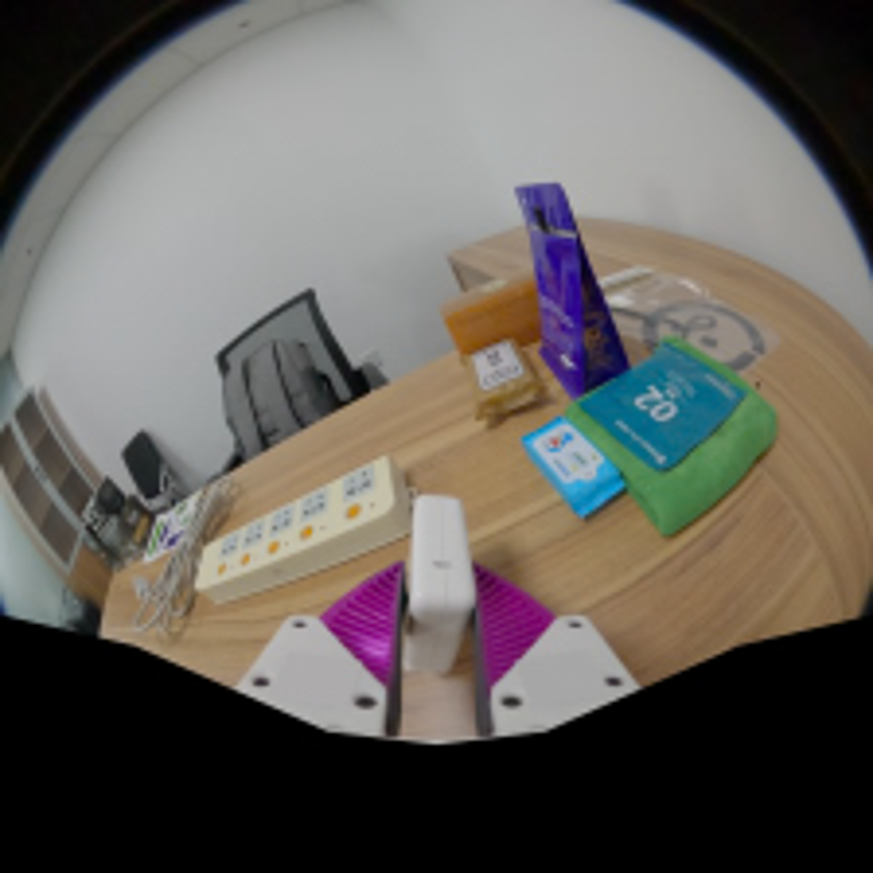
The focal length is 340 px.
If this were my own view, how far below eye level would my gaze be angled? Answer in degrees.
36°
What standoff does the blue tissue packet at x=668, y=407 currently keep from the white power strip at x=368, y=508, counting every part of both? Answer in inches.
6.1 inches
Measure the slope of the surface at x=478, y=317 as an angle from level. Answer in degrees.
80°
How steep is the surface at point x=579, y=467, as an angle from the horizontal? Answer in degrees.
1°
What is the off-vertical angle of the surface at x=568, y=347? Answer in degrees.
13°
